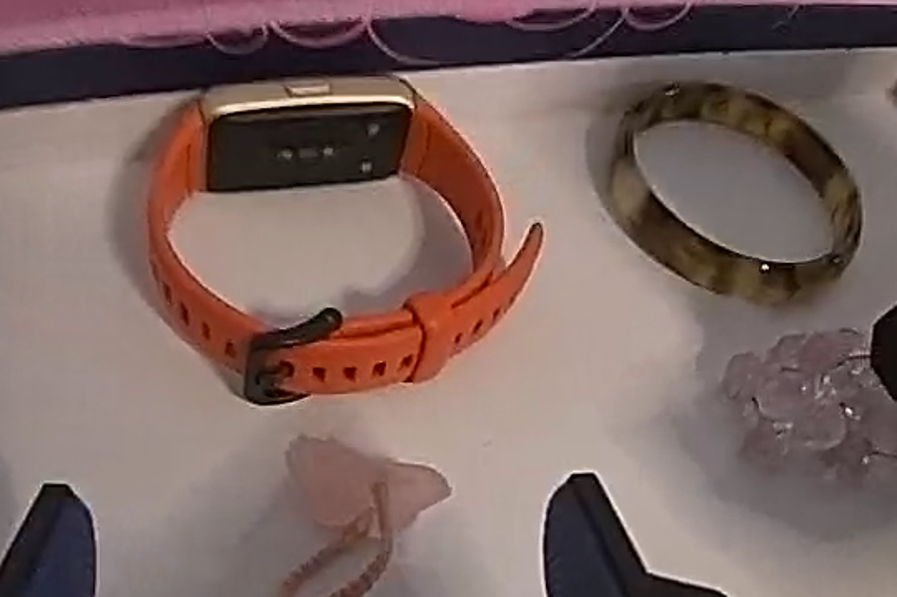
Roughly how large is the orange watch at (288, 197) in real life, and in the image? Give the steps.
Real size ≈ 6.7 cm
Edges: (200, 96), (440, 371)
Size in pixels = √((440 - 200)² + (371 - 96)²) = 365 px
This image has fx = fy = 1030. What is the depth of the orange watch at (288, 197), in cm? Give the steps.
Depth = focal length × real size / size in pixels = 1030 × 6.7 / 365 = 18.9 cm
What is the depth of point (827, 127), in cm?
24.1
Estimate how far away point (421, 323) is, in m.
0.17
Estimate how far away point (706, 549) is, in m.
0.16
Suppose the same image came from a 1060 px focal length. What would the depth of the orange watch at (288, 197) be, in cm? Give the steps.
Depth = focal length × real size / size in pixels = 1060 × 6.7 / 365 = 19.5 cm
